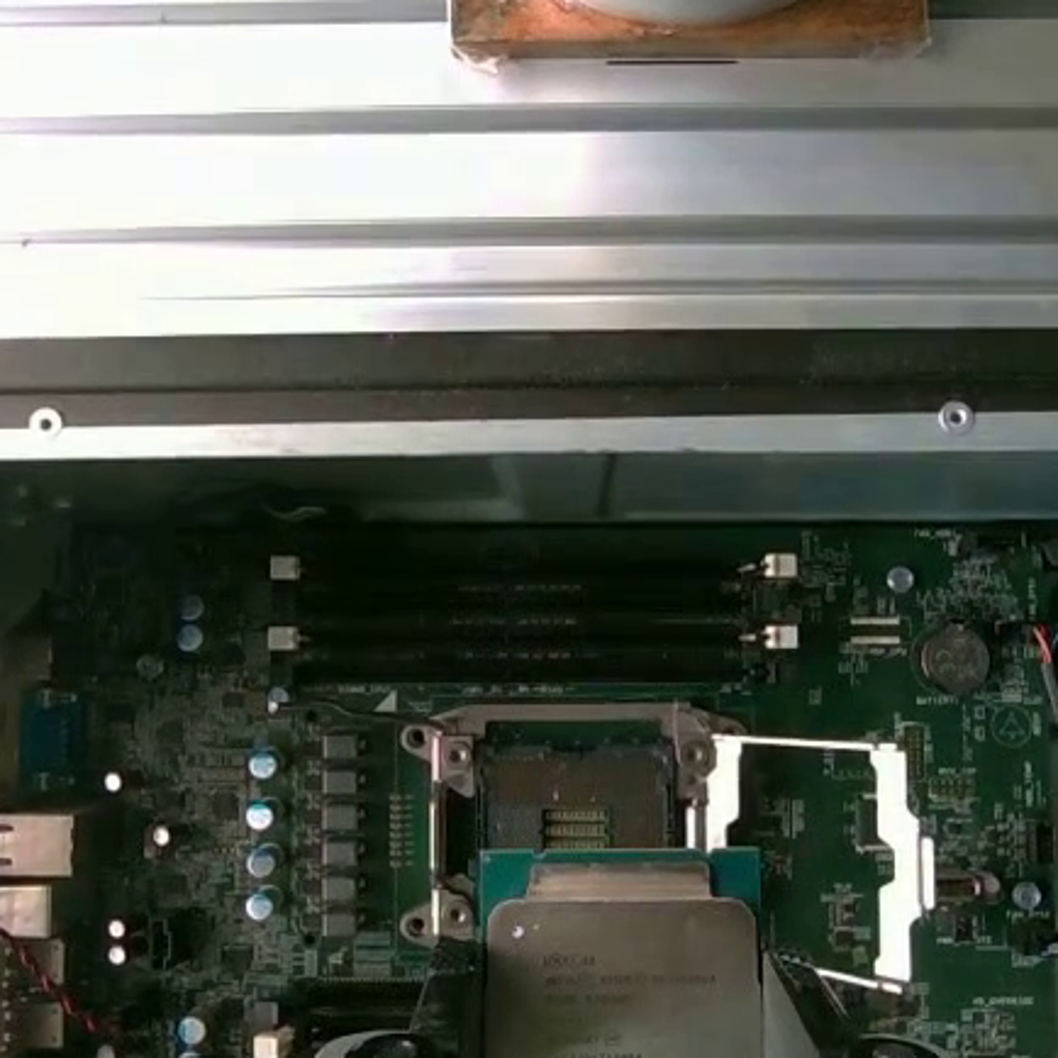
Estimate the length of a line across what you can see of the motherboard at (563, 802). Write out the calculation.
Real size ≈ 30.5 cm
Edge pixels: (20, 795), (1048, 809)
Apparent size = √((1048 − 20)² + (809 − 795)²) = 1028 px
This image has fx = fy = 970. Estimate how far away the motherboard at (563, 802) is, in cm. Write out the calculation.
Depth = focal length × real size / apparent size = 970 × 30.5 / 1028 = 28.8 cm
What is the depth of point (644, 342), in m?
0.144
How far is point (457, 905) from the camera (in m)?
0.279
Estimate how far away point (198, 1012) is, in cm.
28.2
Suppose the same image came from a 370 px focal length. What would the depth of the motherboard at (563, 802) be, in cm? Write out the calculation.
Depth = focal length × real size / apparent size = 370 × 30.5 / 1028 = 11.0 cm
